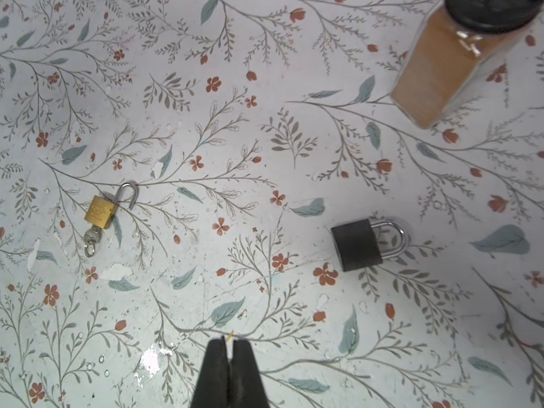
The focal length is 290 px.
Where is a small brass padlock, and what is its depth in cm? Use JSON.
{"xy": [101, 209], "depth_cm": 27.9}
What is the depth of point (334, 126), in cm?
25.3
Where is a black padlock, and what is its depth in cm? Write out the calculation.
Position in the image: (356, 243)
Edge pixels: (336, 250), (405, 232)
Apparent span = √((405 - 336)² + (250 - 232)²) = 71 px
Real span ≈ 5.2 cm
Distance = focal length × real span / apparent span = 290 × 5.2 / 71 = 21.2 cm
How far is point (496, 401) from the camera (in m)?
0.183
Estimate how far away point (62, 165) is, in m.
0.317
